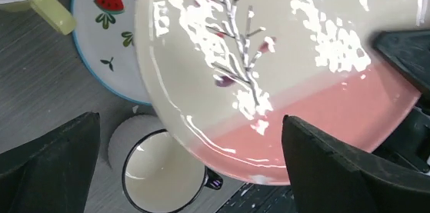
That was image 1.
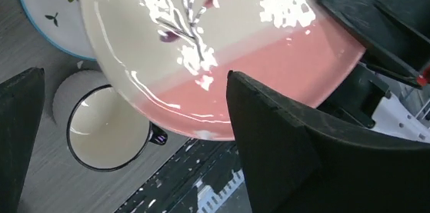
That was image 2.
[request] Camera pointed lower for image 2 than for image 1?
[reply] yes
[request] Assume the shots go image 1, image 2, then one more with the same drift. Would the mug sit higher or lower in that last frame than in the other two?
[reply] higher
